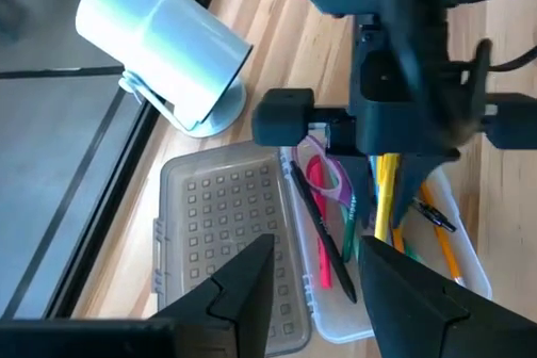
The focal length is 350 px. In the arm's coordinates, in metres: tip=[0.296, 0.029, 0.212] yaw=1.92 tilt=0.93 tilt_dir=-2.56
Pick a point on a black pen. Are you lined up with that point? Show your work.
Black pen: at (296, 174)
Where the gripper would land if lowered straight down: (381, 342)
Offset right in the picture ≈ -0.061 m
Offset up in the picture ≈ 0.160 m
Picture right, in the arm's axes = (cos(yaw), sin(yaw)) = (cos(1.92), sin(1.92)) = (-0.342, 0.940)
Picture up, in the arm's axes = (-sin(yaw), cos(yaw)) = (-0.940, -0.342)
Move = offset right × picture right + offset up × picture up = -0.061 × (-0.342, 0.940) + 0.160 × (-0.940, -0.342) = (-0.130, -0.112) m
New position = tip + move = (0.296, 0.029) + (-0.130, -0.112) = (0.166, -0.083) m
Length of the move = √((-0.130)² + (-0.112)²) = 0.172 m
Lined up (within 0.02 m)? 0.172 ≥ 0.02, so no
